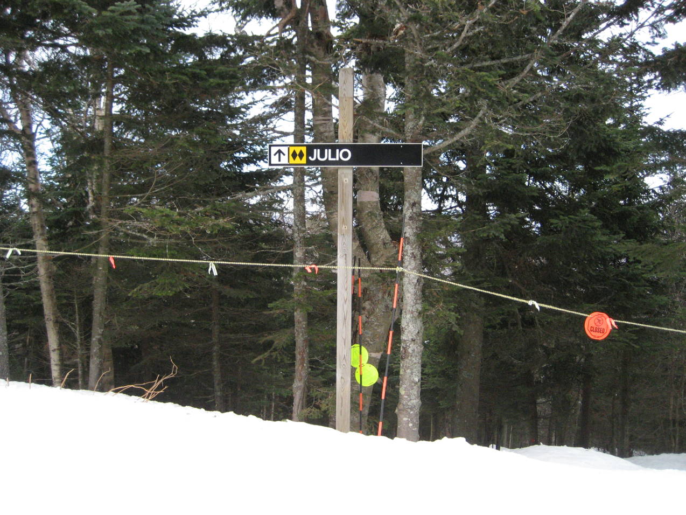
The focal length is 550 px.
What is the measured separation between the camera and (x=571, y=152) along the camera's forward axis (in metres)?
11.7

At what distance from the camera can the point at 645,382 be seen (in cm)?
2017

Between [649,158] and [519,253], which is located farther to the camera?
[519,253]

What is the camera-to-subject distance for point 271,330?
18391mm

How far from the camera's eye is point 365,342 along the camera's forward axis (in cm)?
1062

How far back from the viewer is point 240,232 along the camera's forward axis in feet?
48.9

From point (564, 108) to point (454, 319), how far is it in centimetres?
381

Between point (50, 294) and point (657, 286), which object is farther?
point (657, 286)

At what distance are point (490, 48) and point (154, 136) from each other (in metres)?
6.74

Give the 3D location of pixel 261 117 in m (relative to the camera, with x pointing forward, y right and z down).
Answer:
(11.05, -1.64, -2.82)

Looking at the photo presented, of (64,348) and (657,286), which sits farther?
(64,348)

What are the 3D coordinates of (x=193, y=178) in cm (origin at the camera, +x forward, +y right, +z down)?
(1164, -318, -168)

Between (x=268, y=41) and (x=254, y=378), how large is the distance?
534 inches

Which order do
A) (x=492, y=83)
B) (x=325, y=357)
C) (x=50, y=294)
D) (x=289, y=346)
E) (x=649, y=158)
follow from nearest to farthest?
(x=492, y=83) < (x=649, y=158) < (x=50, y=294) < (x=325, y=357) < (x=289, y=346)

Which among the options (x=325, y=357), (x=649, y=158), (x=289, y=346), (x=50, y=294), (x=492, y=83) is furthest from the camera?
(x=289, y=346)

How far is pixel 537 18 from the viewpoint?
7.54 meters

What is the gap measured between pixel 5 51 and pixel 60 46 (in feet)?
3.56

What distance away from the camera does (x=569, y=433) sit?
3134cm

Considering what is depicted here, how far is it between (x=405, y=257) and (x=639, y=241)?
328 inches

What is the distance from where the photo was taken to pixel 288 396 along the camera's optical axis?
27.5 metres

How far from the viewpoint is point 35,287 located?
1786 cm

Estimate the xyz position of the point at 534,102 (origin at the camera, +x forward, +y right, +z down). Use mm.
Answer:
(9375, 3279, -2661)

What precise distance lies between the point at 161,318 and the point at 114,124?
6173 mm
